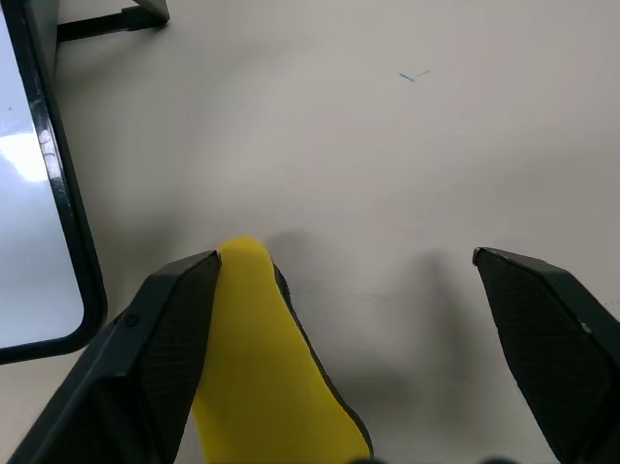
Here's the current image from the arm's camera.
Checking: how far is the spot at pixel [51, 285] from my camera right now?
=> ~9.4 centimetres
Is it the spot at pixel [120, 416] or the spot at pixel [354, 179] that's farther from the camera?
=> the spot at pixel [354, 179]
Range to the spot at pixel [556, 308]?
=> ~7.0 centimetres
